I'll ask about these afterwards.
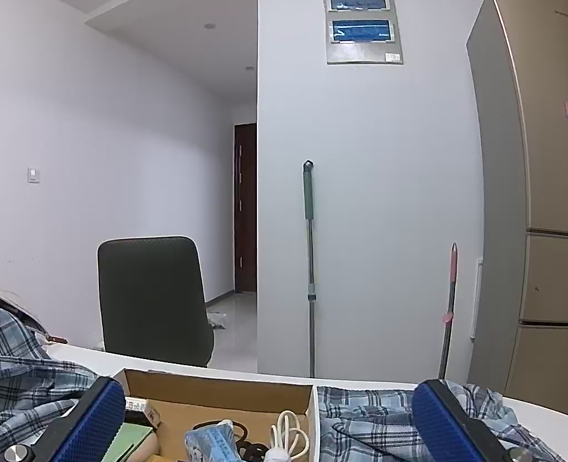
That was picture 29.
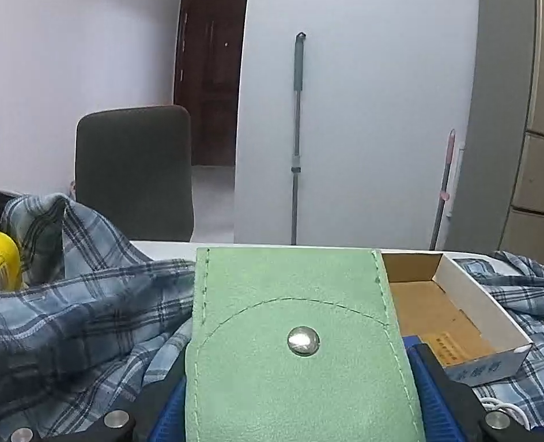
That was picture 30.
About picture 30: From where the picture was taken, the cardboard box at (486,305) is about 0.3 meters away.
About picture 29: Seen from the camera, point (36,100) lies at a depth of 1.5 meters.
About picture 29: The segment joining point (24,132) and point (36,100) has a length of 0.2 meters.
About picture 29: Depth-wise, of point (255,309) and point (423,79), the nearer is point (423,79).
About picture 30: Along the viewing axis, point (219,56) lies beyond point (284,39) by 2.4 meters.
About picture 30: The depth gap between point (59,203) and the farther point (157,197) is 0.8 meters.
